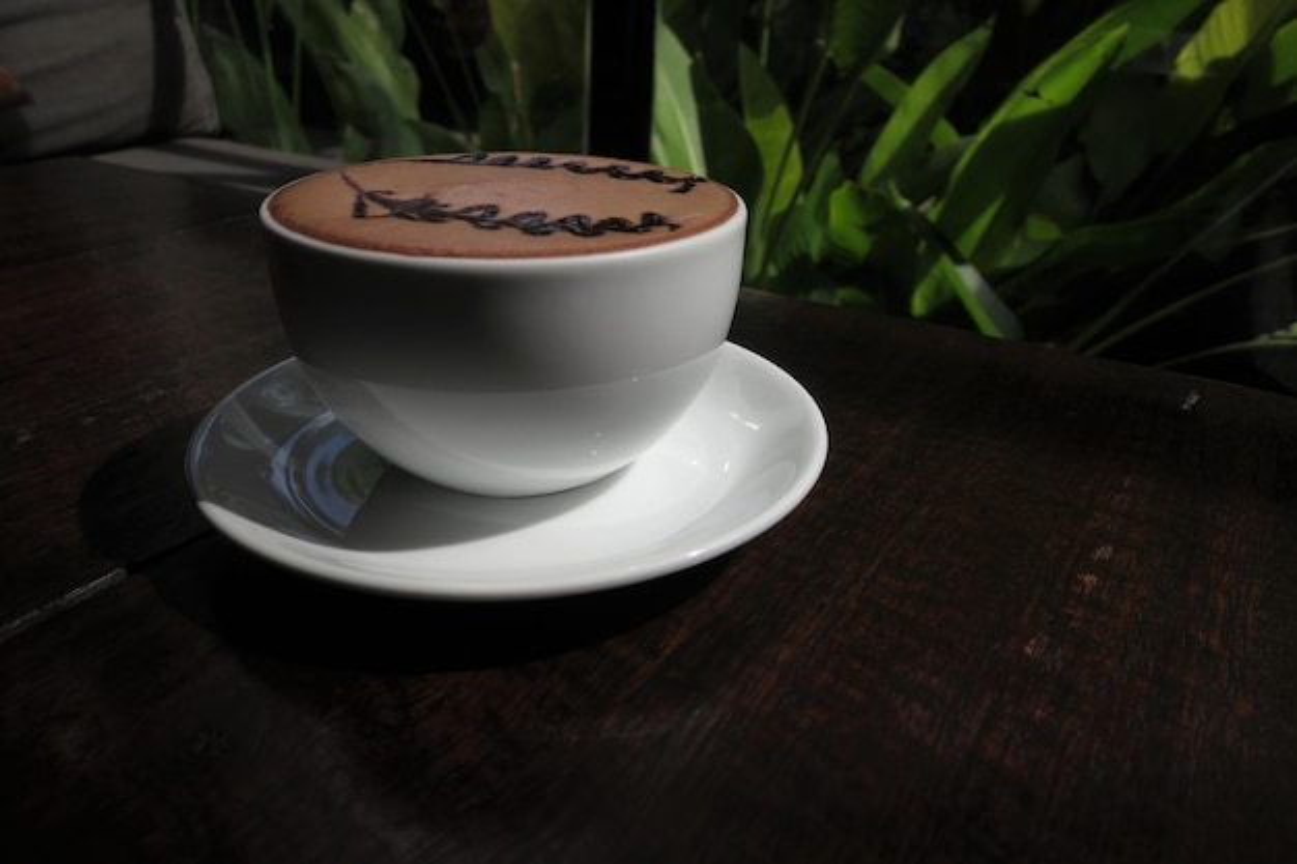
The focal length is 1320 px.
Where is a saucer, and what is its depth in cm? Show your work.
Location: (504, 537)
Edge pixels: (199, 506), (815, 475)
Size in the image = sqrt((815 - 199)**2 + (506 - 475)**2) = 617 px
Real size ~ 14.6 cm
Distance = focal length * real size / size in the image = 1320 * 14.6 / 617 = 31.2 cm
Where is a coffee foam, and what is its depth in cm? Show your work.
Location: (500, 204)
Edge pixels: (272, 208), (736, 204)
Size in the image = sqrt((736 - 272)**2 + (208 - 204)**2) = 464 px
Real size ~ 10.6 cm
Distance = focal length * real size / size in the image = 1320 * 10.6 / 464 = 30.2 cm
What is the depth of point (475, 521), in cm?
31.1
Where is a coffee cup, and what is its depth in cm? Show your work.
Location: (506, 307)
Edge pixels: (278, 303), (730, 315)
Size in the image = sqrt((730 - 278)**2 + (315 - 303)**2) = 452 px
Real size ~ 9.9 cm
Distance = focal length * real size / size in the image = 1320 * 9.9 / 452 = 28.9 cm
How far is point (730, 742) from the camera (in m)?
0.255
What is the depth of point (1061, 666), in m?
0.279
